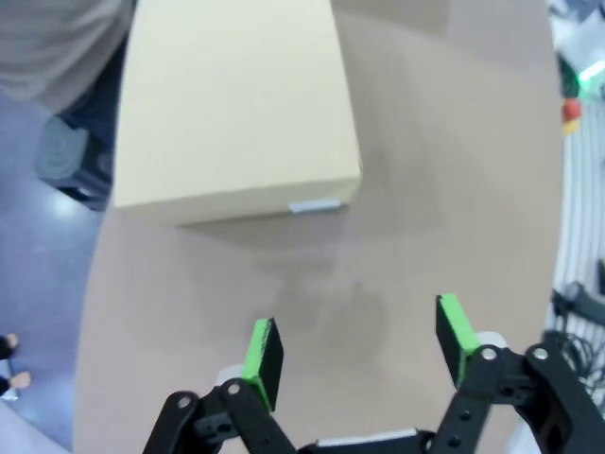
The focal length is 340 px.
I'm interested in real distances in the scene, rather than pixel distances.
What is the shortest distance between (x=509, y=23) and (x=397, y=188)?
38.8cm

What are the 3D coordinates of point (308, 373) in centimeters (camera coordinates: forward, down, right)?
(37.2, 16.0, 0.3)

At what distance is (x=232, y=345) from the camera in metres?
0.38

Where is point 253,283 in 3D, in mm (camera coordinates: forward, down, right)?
(386, 57, -60)

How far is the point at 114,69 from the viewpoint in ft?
1.85

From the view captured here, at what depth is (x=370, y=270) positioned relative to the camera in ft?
1.26

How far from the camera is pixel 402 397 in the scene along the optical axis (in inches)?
14.37

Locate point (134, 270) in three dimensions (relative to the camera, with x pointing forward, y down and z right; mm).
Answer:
(391, 47, -215)

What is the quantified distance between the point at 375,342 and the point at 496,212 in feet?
0.73

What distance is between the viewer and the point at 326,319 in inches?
14.92

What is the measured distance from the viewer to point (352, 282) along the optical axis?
0.38 meters

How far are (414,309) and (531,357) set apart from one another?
30.6cm

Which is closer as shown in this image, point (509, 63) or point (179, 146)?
point (179, 146)

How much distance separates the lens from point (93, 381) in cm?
37.4

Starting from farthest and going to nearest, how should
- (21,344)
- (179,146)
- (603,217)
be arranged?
1. (21,344)
2. (603,217)
3. (179,146)

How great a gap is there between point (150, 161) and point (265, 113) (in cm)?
10.8

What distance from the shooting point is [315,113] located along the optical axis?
0.28 metres

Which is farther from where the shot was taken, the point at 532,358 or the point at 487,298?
the point at 487,298

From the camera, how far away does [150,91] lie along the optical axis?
28.3 centimetres

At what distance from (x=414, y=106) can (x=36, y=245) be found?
1799mm

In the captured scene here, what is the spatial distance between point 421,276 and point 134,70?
384mm

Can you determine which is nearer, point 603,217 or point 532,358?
point 532,358

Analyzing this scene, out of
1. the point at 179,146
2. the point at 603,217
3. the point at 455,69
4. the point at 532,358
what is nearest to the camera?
the point at 532,358
